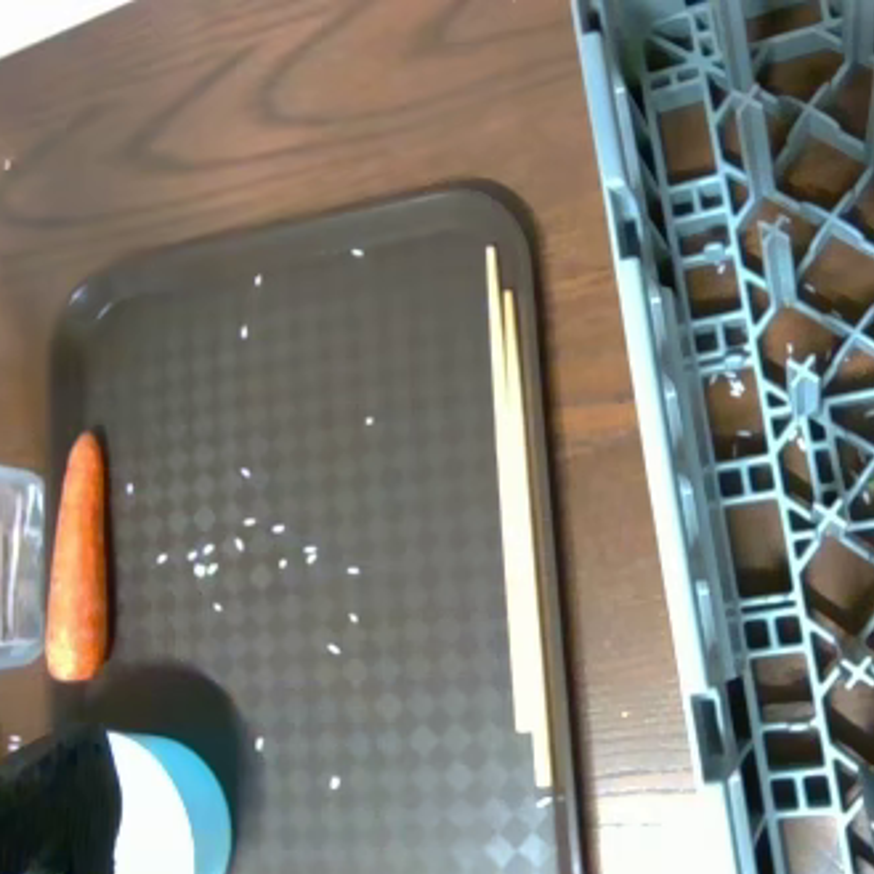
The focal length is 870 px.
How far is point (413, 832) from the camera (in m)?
0.419
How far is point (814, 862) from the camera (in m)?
0.362
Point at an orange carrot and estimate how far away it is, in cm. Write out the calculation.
Position in the image: (78, 607)
Edge pixels: (77, 439), (77, 678)
Span in pixels = 678 − 439 = 239 px
True span ≈ 13.3 cm
Distance = focal length × true span ÷ span in pixels = 870 × 13.3 ÷ 239 = 48.4 cm
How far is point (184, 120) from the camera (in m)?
0.515
